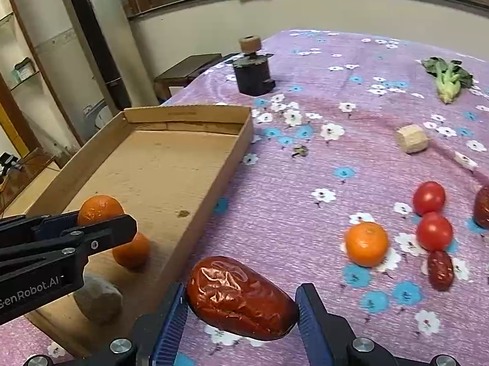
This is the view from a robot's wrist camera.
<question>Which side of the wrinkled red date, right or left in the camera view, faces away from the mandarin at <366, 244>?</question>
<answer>left</answer>
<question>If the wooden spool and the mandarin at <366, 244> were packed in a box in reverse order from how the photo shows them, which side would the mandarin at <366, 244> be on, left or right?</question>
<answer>left</answer>
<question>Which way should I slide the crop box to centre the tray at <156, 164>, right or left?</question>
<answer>left</answer>
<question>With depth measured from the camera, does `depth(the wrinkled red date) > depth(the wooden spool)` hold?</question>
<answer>no</answer>
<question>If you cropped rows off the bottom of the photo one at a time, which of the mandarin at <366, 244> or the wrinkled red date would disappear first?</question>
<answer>the wrinkled red date</answer>
